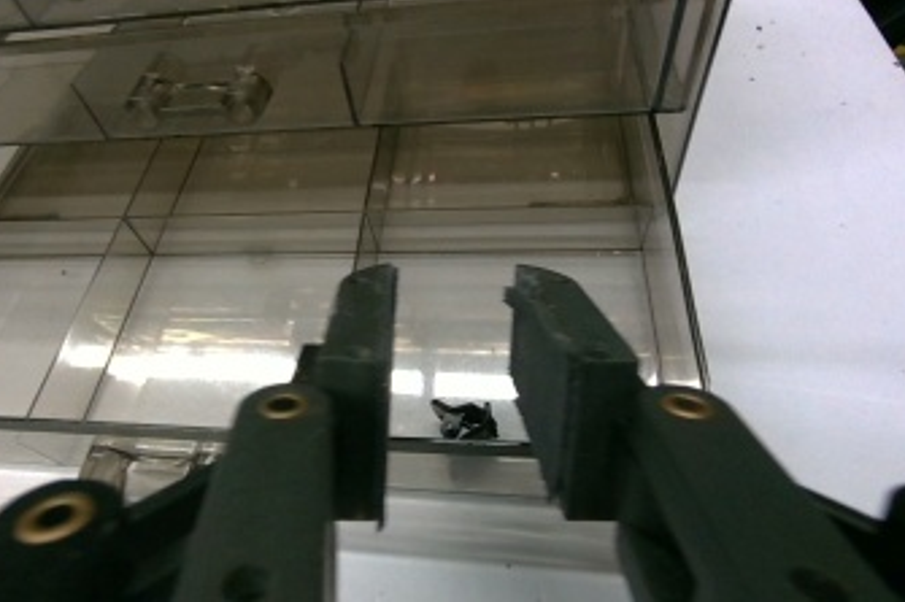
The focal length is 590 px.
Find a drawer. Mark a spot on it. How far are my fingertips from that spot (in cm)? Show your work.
Where the fingertips would meet: at (450, 322), depth ≈ 11.2 cm
Drawer: at (574, 49), depth ≈ 13.0 cm
Ahead = object depth - fingertip depth = 13.0 - 11.2 = 1.8 cm
Right of the fingertips ≈ 2.9 cm
Down from the fingertips ≈ -5.9 cm
Total distance = √(ahead² + right² + down²) = √(1.8² + 2.9² + (-5.9)²) = 6.8 cm
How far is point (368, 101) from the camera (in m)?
0.145
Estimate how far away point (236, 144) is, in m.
0.212
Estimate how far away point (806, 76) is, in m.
0.199
